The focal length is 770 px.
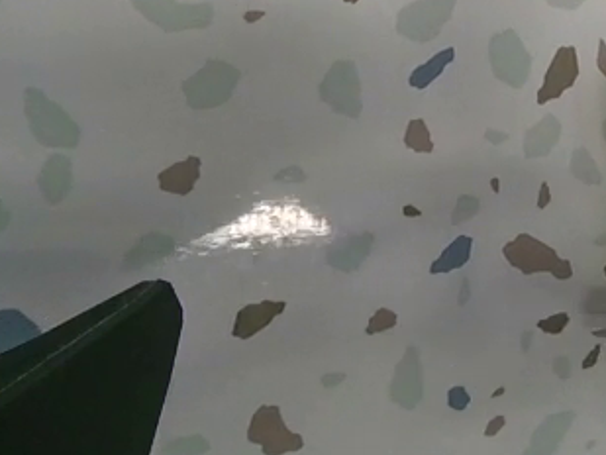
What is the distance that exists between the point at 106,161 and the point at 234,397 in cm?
7.3

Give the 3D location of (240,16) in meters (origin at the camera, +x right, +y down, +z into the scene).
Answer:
(-0.015, -0.052, 0.190)

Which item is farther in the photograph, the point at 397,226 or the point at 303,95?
the point at 397,226

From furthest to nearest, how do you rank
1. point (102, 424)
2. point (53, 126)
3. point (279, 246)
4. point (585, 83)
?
point (585, 83), point (279, 246), point (53, 126), point (102, 424)

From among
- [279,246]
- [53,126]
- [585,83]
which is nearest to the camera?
[53,126]

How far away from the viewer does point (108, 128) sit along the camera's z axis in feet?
0.613

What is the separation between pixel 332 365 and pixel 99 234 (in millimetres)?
76

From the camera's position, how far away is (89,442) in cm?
11.8

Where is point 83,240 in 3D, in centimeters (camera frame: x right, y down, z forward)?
(-5.1, 0.3, 19.2)

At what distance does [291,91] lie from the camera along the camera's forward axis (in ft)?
0.654

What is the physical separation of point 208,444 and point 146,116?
9.1cm

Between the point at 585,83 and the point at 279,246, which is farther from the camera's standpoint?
the point at 585,83

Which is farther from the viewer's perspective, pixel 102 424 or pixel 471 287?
pixel 471 287

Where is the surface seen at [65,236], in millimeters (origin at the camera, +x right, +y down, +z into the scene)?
(-54, 2, 191)

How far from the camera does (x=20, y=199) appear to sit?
0.607ft

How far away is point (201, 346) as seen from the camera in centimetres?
21.0

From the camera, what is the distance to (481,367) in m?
0.247

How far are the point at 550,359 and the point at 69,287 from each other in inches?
6.15

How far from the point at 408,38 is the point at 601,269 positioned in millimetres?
112

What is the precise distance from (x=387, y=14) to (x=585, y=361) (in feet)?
0.476

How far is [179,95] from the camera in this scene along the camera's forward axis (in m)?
0.190

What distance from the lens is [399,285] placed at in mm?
227

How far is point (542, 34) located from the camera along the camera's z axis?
22.1 cm
